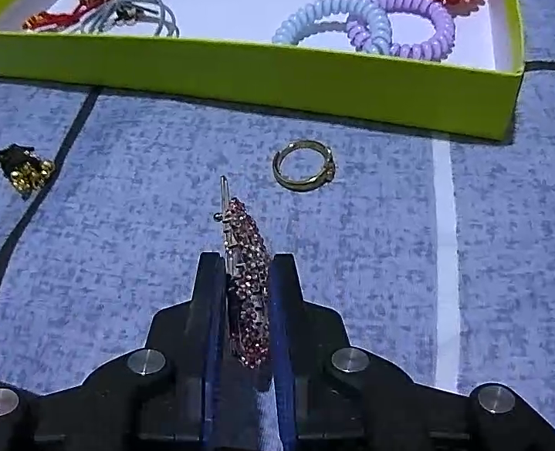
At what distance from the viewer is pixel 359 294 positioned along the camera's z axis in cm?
14.3

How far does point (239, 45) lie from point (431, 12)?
4.13 inches

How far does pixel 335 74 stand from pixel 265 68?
27 millimetres

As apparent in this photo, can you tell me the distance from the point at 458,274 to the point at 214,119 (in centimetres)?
11.2

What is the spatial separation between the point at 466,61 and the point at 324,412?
0.580ft

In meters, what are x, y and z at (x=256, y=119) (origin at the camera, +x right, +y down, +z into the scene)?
(-0.008, -0.042, 0.186)

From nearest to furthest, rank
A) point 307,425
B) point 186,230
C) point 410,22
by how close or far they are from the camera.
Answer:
1. point 307,425
2. point 186,230
3. point 410,22

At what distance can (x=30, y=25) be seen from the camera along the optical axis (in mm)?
237

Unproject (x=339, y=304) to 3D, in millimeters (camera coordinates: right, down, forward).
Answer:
(19, 24, 142)

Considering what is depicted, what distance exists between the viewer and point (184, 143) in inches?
7.24

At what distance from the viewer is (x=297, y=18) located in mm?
204

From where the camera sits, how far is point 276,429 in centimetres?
12.3

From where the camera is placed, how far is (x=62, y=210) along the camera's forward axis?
17.1 cm

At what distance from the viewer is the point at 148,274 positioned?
15.4cm

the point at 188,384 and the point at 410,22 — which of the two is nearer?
the point at 188,384

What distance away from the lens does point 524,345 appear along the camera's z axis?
126 mm

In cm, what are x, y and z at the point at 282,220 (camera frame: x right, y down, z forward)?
(0.2, -0.2, 16.1)

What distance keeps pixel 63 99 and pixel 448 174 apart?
7.00 inches

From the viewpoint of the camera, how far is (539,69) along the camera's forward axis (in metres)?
0.185

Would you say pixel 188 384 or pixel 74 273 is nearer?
pixel 188 384

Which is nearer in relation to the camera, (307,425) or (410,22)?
(307,425)

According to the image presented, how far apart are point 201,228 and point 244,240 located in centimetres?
2.8

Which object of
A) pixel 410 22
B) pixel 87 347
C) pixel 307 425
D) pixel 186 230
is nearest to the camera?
pixel 307 425
